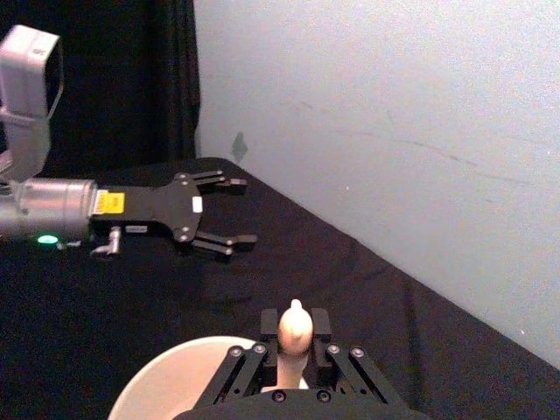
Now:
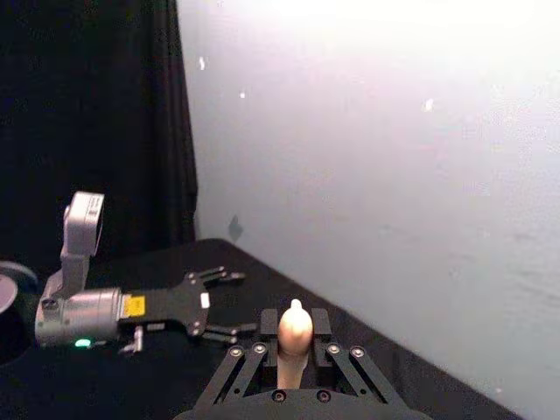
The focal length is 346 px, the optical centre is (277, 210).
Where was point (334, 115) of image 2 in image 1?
[369, 0]
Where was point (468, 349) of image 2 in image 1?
[493, 287]
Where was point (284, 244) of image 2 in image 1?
[292, 164]
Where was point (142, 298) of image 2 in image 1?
[121, 195]
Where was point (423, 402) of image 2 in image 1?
[435, 338]
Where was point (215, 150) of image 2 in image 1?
[222, 55]
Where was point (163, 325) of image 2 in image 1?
[145, 228]
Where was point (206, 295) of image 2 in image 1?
[198, 199]
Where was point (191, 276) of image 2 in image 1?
[182, 176]
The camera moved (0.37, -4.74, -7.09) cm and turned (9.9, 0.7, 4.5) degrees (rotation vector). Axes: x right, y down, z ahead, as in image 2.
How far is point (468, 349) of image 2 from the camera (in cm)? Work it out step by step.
Same point in image 1: (493, 287)
Lens distortion: small
Without the rotation = (493, 287) rotated by (-9.9, -0.7, -4.5) degrees = (506, 334)
Shift in x = 506 - 468 = 38 px
Pixels from centre = 506 - 277 = 229 px
Depth = (focal length · move right - pixels from centre · move ahead) / shift = (346 · 0.37 - 229 · (-7.09)) / 38 = (128.02 - (-1623.61)) / 38 = 1751.63 / 38 = 46.1 cm
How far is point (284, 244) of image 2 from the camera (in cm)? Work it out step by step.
Same point in image 1: (292, 164)
Lens distortion: small
Without the rotation = (292, 164) rotated by (-9.9, -0.7, -4.5) degrees = (286, 223)
Shift in y = 223 - 244 = -21 px
Pixels from centre = 223 - 210 = 13 px
Depth = (focal length · move down - pixels from centre · move ahead) / shift = (346 · (-4.74) - 13 · (-7.09)) / (-21) = (-1640.04 - (-92.17)) / (-21) = -1547.87 / (-21) = 73.7 cm
